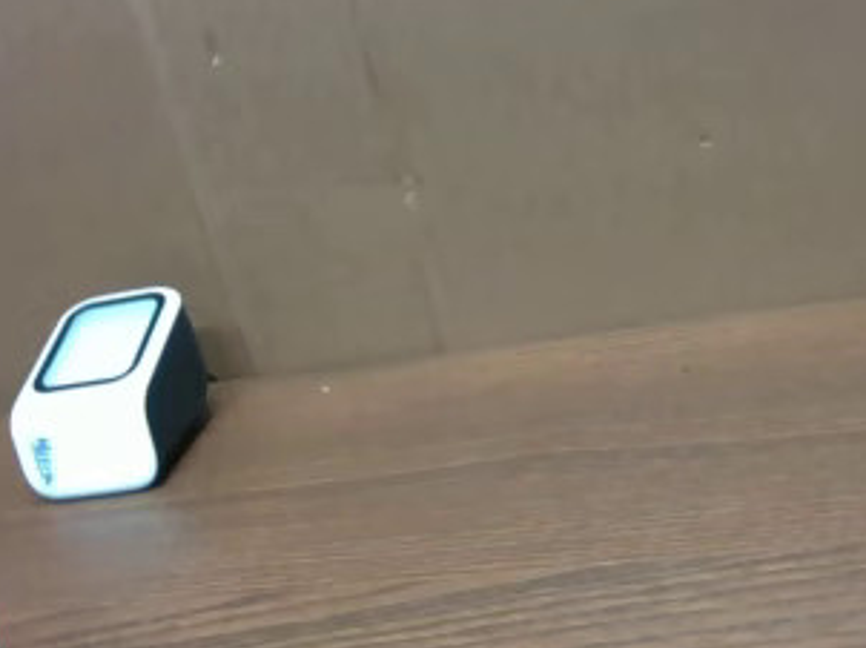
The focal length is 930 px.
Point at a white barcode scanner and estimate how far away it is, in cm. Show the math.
Position in the image: (110, 411)
Opposite edges: (13, 410), (208, 378)
Size in pixels = √((208 - 13)² + (410 - 378)²) = 198 px
Physical size ≈ 12.0 cm
Distance = focal length · physical size / size in pixels = 930 · 12.0 / 198 = 56.4 cm
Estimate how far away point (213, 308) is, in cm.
67.6
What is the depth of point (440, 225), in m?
0.622
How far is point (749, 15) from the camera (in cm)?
53.6
